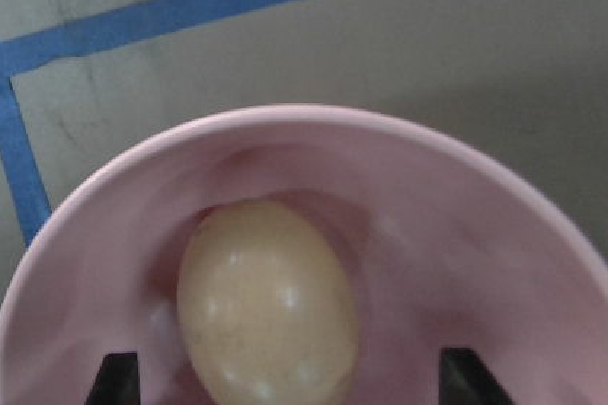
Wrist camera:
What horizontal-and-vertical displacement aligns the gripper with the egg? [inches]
The in-plane displacement between the gripper axis and the egg amounts to 0.2in left and 0.8in up.
